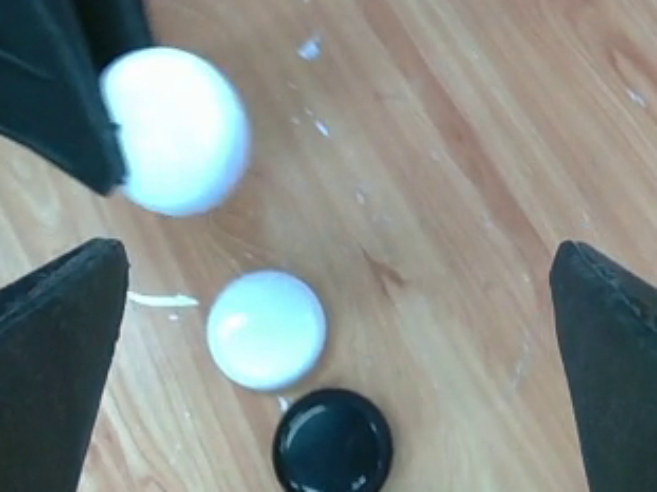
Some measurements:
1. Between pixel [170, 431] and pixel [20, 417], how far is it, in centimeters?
25.5 centimeters
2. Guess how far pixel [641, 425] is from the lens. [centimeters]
10.5 centimeters
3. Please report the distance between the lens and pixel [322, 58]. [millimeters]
393 millimeters
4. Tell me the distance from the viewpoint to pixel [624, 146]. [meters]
0.380 meters
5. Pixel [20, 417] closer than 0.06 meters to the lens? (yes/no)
No
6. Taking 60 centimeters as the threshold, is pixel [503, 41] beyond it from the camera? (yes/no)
No
